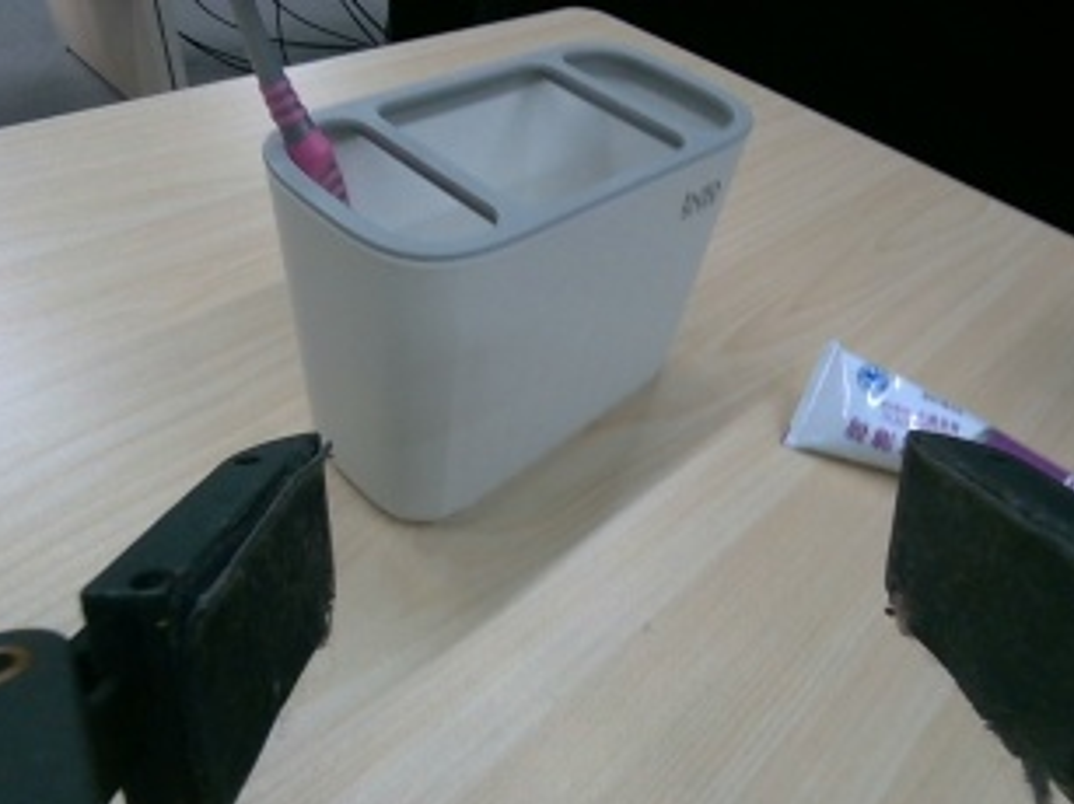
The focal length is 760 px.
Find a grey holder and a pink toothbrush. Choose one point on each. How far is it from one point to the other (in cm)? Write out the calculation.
Grey holder: at (512, 263), depth ≈ 18.7 cm
Pink toothbrush: at (285, 106), depth ≈ 18.6 cm
Difference in the image plane ≈ 6.8 cm
Depth difference = 18.7 − 18.6 = 0.1 cm
Straight-line distance = √(difference in the image plane² + depth difference²) = √(6.8² + 0.1²) = 6.8 cm
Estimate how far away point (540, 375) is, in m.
0.239
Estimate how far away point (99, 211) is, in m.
0.353
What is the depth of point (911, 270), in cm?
41.5
